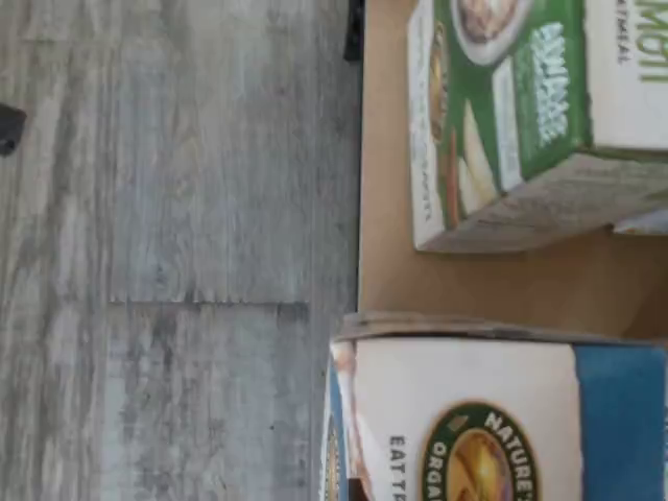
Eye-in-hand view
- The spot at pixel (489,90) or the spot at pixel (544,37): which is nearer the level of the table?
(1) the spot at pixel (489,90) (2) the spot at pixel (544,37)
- 1
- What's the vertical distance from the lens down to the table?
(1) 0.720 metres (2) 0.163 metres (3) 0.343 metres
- 3
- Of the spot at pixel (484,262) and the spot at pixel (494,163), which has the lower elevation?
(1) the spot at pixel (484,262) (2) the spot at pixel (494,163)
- 1
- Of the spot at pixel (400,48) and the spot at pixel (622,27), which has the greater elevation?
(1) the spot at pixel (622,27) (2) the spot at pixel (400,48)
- 1
